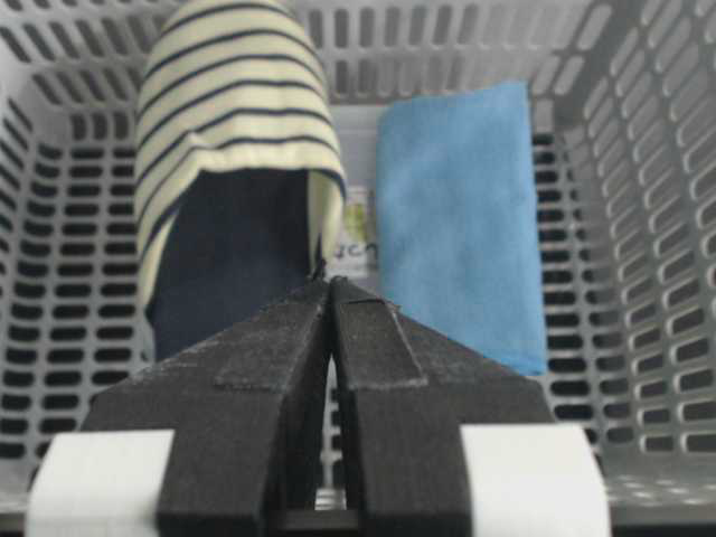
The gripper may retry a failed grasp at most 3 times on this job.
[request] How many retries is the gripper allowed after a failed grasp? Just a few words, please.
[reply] At most 3 times
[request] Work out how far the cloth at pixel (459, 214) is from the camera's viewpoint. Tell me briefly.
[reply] Estimated at 35.2 centimeters.
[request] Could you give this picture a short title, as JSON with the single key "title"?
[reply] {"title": "Striped and blue cloths in a gray slotted basket"}
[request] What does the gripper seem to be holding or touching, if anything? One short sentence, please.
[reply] It seems to be pinching the edge of the cream and navy striped cloth.
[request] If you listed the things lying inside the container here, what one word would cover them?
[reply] Cloths
